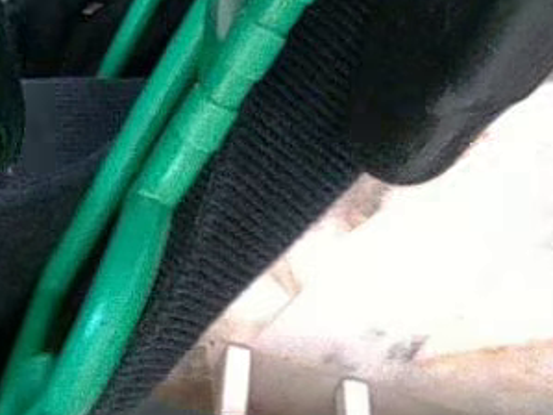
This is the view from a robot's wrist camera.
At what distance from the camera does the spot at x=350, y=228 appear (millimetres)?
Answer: 977
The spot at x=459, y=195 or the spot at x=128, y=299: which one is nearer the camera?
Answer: spot at x=128, y=299
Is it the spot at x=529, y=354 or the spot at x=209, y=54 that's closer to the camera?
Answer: spot at x=209, y=54
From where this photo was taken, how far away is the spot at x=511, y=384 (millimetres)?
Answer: 1094
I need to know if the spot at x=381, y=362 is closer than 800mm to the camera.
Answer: No
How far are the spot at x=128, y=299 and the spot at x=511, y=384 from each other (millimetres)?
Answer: 1097
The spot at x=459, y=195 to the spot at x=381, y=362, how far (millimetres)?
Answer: 284
